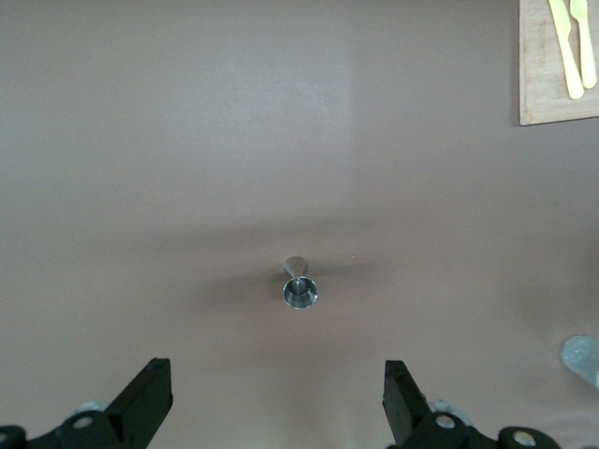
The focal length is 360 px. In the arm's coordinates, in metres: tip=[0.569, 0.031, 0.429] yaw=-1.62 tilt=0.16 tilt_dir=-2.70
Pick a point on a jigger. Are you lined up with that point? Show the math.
Jigger: pixel (300, 294)
Where the gripper would land: (275, 205)
Offset right in the picture ≈ 0.033 m
Offset up in the picture ≈ -0.112 m
Picture right, in the arm's axes = (cos(yaw), sin(yaw)) = (cos(-1.62), sin(-1.62)) = (-0.049, -0.999)
Picture up, in the arm's axes = (-sin(yaw), cos(yaw)) = (0.999, -0.049)
Move = offset right · picture right + offset up · picture up = 0.033 · (-0.049, -0.999) + (-0.112) · (0.999, -0.049) = (-0.114, -0.027) m
New position = tip + move = (0.569, 0.031) + (-0.114, -0.027) = (0.455, 0.004) m
Distance to move = √((-0.114)² + (-0.027)²) = 0.117 m
Lined up (within 0.02 m)? 0.117 ≥ 0.02, so no
